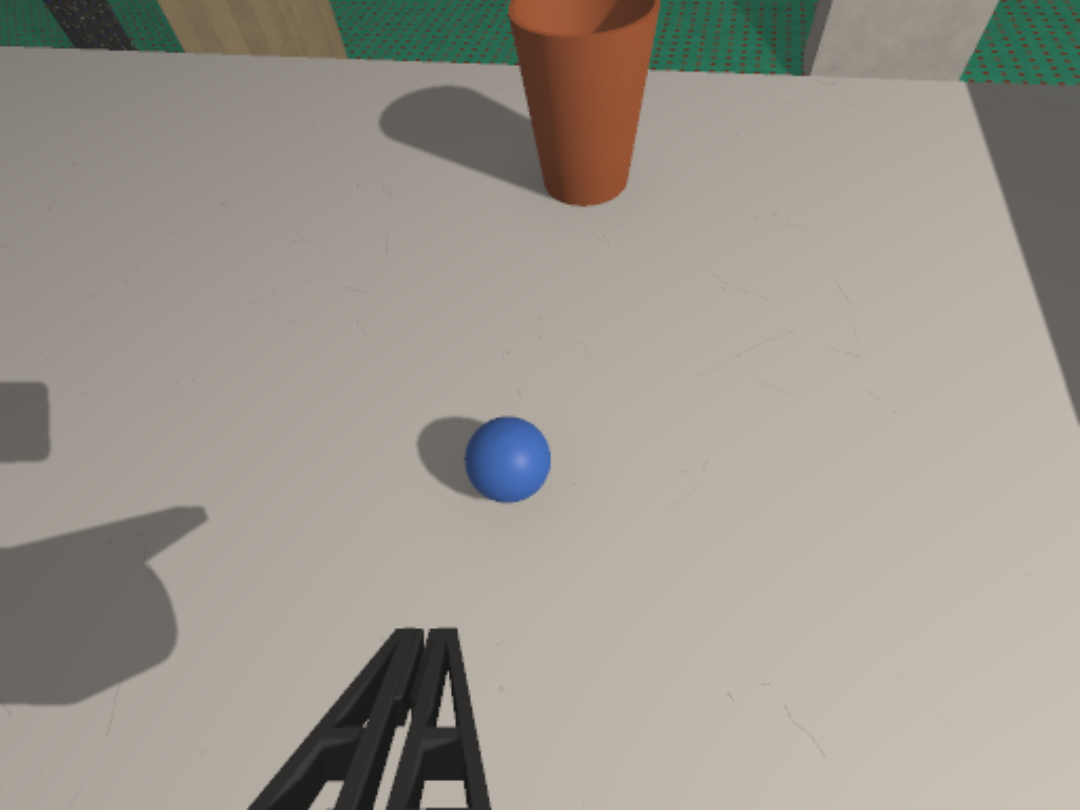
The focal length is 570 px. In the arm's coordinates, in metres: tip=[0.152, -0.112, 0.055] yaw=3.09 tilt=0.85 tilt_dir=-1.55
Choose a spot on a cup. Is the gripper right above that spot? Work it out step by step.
Cup: at (585, 89)
Where the gripper would land if it went straight down: (513, 724)
Gap right in the picture ≈ 0.045 m
Gap up in the picture ≈ 0.308 m
Picture right, in the arm's axes = (cos(yaw), sin(yaw)) = (cos(3.09), sin(3.09)) = (-0.999, 0.052)
Picture up, in the arm's axes = (-sin(yaw), cos(yaw)) = (-0.052, -0.999)
Move = gap right × picture right + gap up × picture up = 0.045 × (-0.999, 0.052) + 0.308 × (-0.052, -0.999) = (-0.061, -0.305) m
New position = tip + move = (0.152, -0.112) + (-0.061, -0.305) = (0.091, -0.417) m
Distance to move = √((-0.061)² + (-0.305)²) = 0.311 m
Lined up (within 0.02 m)? 0.311 ≥ 0.02, so no
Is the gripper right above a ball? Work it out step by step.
Ball: at (507, 458)
Where the gripper would land if it went straight down: (513, 724)
Gap right in the picture ≈ -0.001 m
Gap up in the picture ≈ 0.096 m
Picture right, in the arm's axes = (cos(yaw), sin(yaw)) = (cos(3.09), sin(3.09)) = (-0.999, 0.052)
Picture up, in the arm's axes = (-sin(yaw), cos(yaw)) = (-0.052, -0.999)
Move = gap right × picture right + gap up × picture up = -0.001 × (-0.999, 0.052) + 0.096 × (-0.052, -0.999) = (-0.004, -0.096) m
New position = tip + move = (0.152, -0.112) + (-0.004, -0.096) = (0.148, -0.208) m
Distance to move = √((-0.004)² + (-0.096)²) = 0.096 m
Lined up (within 0.02 m)? 0.096 ≥ 0.02, so no
